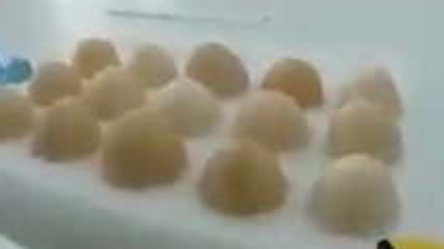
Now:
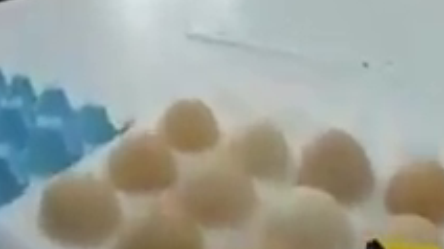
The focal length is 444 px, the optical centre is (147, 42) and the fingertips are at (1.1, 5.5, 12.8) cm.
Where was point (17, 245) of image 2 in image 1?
out of view
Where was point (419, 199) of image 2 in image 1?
[295, 94]
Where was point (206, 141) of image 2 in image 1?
[114, 70]
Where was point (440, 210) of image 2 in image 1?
[311, 100]
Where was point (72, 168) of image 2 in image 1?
[0, 98]
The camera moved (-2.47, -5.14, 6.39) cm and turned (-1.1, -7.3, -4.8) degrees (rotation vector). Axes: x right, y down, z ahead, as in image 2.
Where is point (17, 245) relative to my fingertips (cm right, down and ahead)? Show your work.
Match in image 1: out of view, so can't triangulate
Estimated depth ≈ 20.7 cm
Right of the camera ≈ -6.8 cm
Down from the camera ≈ 10.6 cm
From the fingertips = (right, down, depth) - fingertips = (-6.8, 10.6, 20.7) - (1.1, 5.5, 12.8) = (-7.9, 5.1, 7.9) cm
Is that point where the fingertips would close? no
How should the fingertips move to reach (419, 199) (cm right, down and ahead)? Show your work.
Match in image 1: (295, 94)
Lens distortion: too large to triangulate
Estimated depth ≈ 19.3 cm
Right of the camera ≈ 14.5 cm
Down from the camera ≈ 8.4 cm
From the fingertips = (right, down, depth) - fingertips = (14.5, 8.4, 19.3) - (1.1, 5.5, 12.8) = (13.4, 2.9, 6.5) cm
Is that point where the fingertips would close? no
